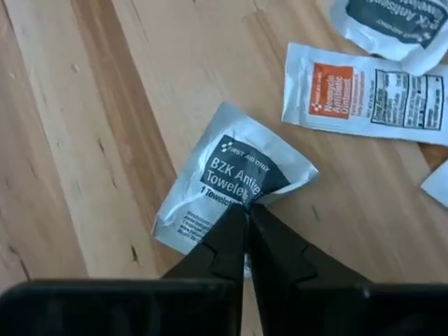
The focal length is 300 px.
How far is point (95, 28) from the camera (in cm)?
10.2
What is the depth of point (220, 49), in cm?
10.0
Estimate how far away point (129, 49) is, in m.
0.100
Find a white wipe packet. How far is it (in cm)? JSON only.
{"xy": [352, 93], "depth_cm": 9.7}
